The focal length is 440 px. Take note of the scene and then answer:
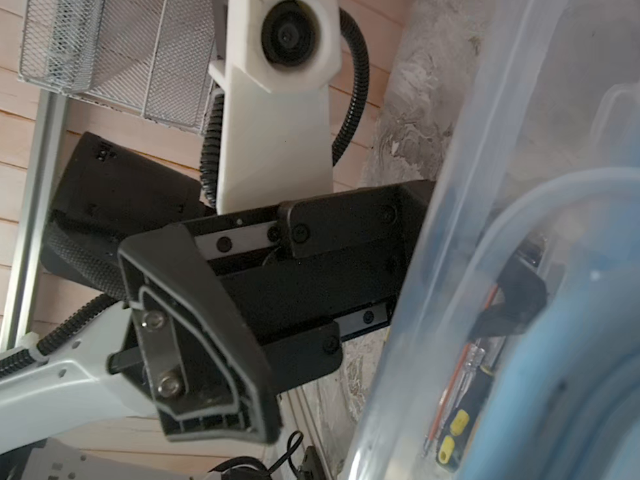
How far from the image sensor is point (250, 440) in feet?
0.35

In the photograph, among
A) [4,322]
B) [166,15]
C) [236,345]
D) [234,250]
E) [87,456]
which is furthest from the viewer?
[4,322]

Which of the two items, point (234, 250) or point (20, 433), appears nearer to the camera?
point (234, 250)

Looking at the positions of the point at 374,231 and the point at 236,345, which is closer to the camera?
the point at 236,345

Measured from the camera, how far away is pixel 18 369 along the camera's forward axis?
0.30m

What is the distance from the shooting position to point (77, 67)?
599 millimetres

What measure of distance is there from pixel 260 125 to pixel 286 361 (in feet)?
0.28

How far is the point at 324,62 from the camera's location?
157 mm

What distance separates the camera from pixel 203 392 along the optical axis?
0.455 ft

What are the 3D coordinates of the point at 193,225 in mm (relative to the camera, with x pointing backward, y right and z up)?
(-174, -47, 5)

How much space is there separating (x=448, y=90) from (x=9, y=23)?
1.881 ft

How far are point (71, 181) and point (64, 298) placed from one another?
22.95 inches

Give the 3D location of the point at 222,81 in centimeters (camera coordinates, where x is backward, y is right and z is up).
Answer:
(-17.1, -3.5, 5.5)

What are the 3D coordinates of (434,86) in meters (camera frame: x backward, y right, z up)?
(-0.528, 0.143, 0.175)

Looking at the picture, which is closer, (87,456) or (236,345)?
(236,345)

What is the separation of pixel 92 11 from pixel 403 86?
0.40 m

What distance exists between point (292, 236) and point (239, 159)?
0.114 ft

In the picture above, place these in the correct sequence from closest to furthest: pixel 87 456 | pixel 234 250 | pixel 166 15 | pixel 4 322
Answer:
1. pixel 234 250
2. pixel 87 456
3. pixel 166 15
4. pixel 4 322

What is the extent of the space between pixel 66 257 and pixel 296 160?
12.7cm

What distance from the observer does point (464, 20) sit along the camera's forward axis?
0.50 metres

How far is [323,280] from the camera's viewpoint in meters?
0.18

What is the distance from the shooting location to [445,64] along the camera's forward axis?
51.5cm

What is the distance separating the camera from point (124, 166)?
0.733ft
